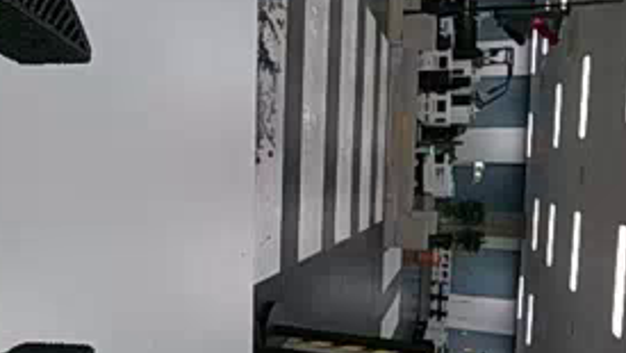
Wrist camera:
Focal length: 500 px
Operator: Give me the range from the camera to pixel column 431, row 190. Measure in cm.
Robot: 922.3
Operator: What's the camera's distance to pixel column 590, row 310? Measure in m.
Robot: 6.855
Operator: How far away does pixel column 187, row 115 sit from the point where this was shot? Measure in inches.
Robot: 18.2
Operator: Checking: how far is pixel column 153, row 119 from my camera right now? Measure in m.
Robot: 0.412
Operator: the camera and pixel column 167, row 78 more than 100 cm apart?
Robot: No
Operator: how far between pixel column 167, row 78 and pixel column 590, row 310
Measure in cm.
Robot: 773.1
